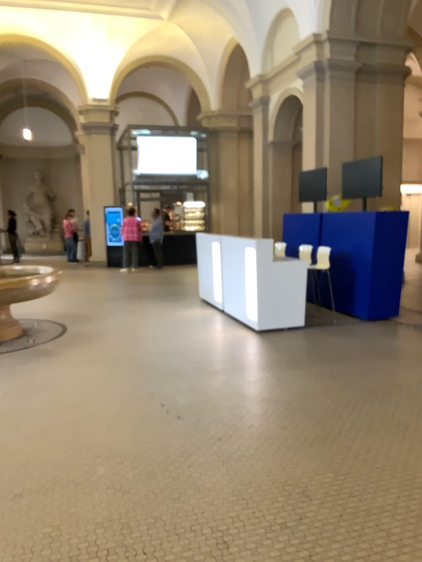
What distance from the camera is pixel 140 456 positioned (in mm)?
2877

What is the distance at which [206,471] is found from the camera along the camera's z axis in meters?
2.68

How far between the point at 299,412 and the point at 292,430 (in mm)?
297

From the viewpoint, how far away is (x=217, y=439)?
10.1 ft

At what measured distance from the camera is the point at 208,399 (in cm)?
374

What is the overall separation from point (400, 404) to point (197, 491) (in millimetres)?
1831

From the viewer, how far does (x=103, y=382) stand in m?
4.18

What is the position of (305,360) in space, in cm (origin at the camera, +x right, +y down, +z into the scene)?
(92, 79, 466)

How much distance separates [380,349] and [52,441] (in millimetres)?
3308

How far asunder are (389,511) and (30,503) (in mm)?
1796

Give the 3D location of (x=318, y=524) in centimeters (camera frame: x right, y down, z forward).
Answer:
(50, 114, 220)

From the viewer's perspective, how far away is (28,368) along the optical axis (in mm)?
4586

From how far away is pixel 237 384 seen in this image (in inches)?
160

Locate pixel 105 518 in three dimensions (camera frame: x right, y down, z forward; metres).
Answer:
(-0.51, 1.15, 2.29)

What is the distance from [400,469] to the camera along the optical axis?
266cm

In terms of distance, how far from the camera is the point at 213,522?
2242 mm
